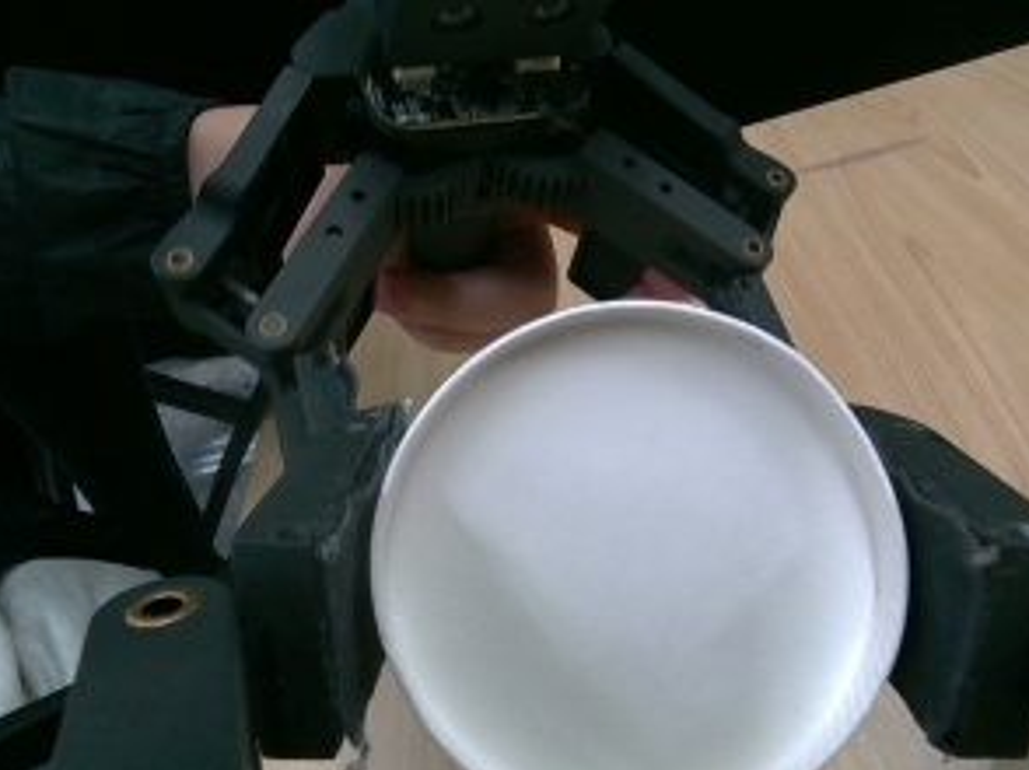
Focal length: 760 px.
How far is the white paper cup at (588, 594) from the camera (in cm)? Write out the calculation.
Physical size ≈ 5.3 cm
Endpoints: (409, 685), (872, 453)
Size in the image = √((872 - 409)² + (685 - 453)²) = 518 px
Distance = focal length × physical size / size in the image = 760 × 5.3 / 518 = 7.8 cm
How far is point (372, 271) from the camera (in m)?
0.16
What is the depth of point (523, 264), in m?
0.21
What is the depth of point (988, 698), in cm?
7.1
